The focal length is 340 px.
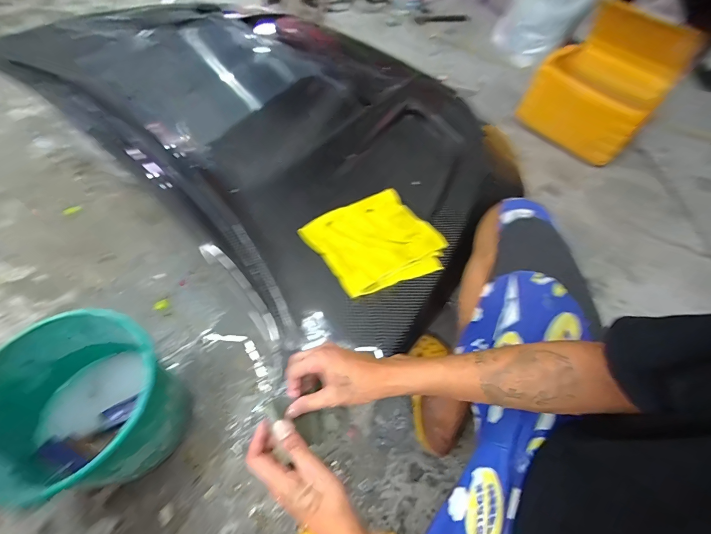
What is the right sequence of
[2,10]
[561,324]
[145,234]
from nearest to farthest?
1. [561,324]
2. [145,234]
3. [2,10]

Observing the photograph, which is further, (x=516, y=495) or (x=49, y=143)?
(x=49, y=143)

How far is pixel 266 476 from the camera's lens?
0.374 meters

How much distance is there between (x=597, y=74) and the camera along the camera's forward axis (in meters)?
1.208

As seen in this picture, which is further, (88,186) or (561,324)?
(88,186)

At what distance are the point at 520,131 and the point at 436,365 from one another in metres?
1.271

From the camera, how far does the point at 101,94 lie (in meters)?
0.850

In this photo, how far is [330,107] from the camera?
78.5 centimetres

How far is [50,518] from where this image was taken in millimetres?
642

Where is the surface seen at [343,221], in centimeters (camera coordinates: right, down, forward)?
(-2.3, -8.8, 66.4)

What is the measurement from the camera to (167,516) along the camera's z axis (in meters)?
0.643

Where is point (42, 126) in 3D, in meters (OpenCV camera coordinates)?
(-1.152, -0.518, 1.259)

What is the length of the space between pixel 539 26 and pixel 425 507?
6.079 feet

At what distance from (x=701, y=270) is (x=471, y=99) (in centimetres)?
110.7

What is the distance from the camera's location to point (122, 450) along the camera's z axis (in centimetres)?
52.7

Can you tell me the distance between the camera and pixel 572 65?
1229mm

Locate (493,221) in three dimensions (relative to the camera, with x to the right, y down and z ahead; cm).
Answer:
(21.8, -7.2, 54.1)

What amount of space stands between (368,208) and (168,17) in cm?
124.0

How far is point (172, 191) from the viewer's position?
0.717 meters

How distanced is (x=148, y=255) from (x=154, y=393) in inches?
19.53

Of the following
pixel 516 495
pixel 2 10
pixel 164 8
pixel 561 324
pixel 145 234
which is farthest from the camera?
pixel 2 10

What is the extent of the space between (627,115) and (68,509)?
6.048 feet

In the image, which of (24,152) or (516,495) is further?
(24,152)
